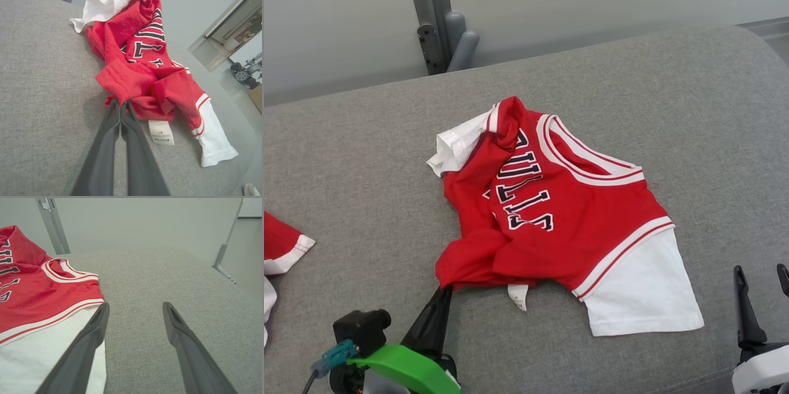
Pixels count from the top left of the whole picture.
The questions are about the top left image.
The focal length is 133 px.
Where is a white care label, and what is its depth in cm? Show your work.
Position in the image: (160, 132)
Edges: (158, 121), (163, 144)
Size in the image = sqrt((163 - 158)^2 + (144 - 121)^2) = 24 px
True size ≈ 2.9 cm
Depth = focal length * true size / size in the image = 133 * 2.9 / 24 = 16.1 cm
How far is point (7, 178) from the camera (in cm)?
8.7
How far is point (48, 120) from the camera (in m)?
0.119
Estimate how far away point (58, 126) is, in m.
0.120
